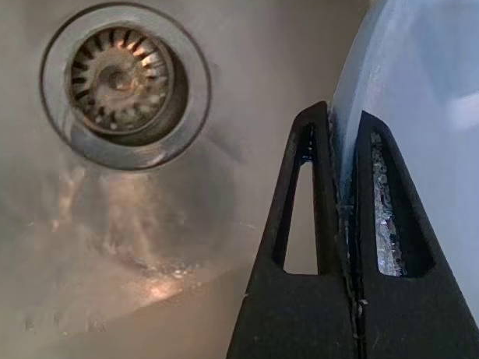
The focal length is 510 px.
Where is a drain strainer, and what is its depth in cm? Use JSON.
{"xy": [125, 82], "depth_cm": 35.0}
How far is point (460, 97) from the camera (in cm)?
19.1
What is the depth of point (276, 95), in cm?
40.9
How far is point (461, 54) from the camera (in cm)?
18.9
